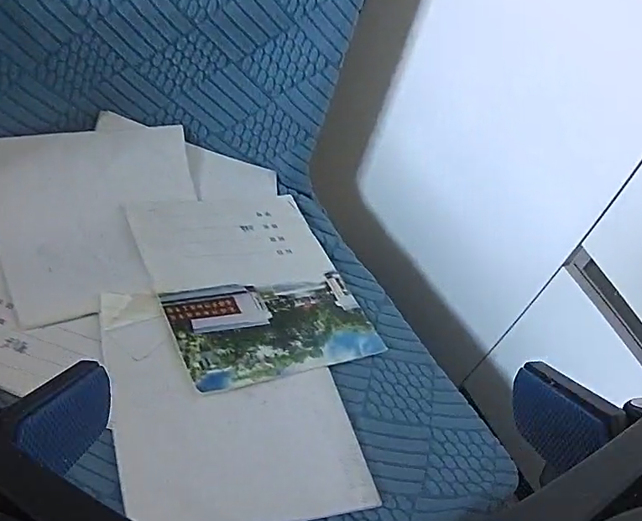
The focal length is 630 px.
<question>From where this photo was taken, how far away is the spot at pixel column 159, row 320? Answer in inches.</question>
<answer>18.0 inches</answer>
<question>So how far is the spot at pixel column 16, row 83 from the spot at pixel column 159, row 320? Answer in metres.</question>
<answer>0.212 metres</answer>
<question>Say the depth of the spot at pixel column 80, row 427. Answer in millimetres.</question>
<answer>120 millimetres</answer>
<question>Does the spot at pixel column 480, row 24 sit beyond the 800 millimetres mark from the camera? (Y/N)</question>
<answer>N</answer>
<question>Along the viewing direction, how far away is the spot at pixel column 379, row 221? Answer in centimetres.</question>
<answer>70.4 centimetres</answer>
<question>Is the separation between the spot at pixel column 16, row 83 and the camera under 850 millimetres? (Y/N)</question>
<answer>Y</answer>
